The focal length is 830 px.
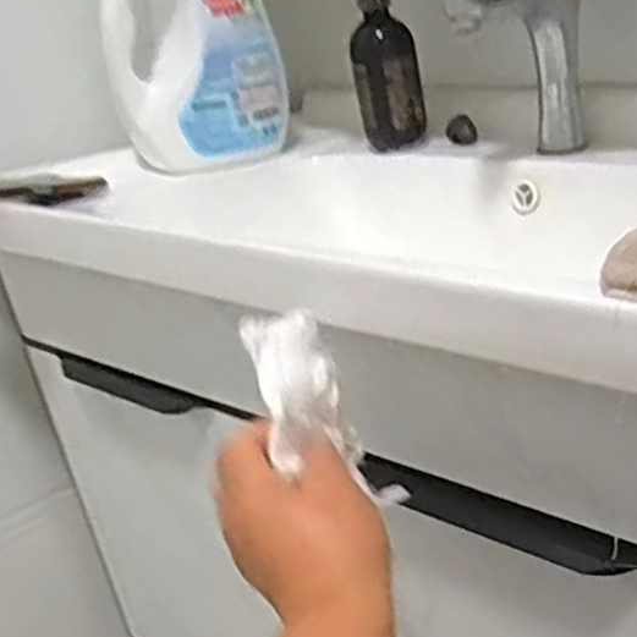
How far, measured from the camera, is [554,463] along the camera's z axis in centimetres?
41.7

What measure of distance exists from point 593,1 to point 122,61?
17.26 inches

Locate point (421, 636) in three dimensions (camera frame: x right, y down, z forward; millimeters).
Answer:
(72, 224, 562)

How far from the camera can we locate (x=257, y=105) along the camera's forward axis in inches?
35.05

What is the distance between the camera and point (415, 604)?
1.809 feet

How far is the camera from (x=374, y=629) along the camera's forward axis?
0.338 metres

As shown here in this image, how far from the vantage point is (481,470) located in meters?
0.464

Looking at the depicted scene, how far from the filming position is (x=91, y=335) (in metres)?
0.788

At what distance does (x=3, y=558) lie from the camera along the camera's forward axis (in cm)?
102.3

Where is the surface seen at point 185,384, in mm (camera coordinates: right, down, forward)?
(-99, 55, 680)

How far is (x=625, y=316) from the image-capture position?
31.8 cm

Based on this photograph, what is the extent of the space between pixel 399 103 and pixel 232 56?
0.533 feet

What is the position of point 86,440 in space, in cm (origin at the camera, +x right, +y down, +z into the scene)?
(-21.6, 12.2, 85.1)

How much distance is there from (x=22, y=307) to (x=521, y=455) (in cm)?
57.3

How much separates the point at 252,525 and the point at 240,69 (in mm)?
588

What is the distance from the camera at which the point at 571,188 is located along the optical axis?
71.4 centimetres
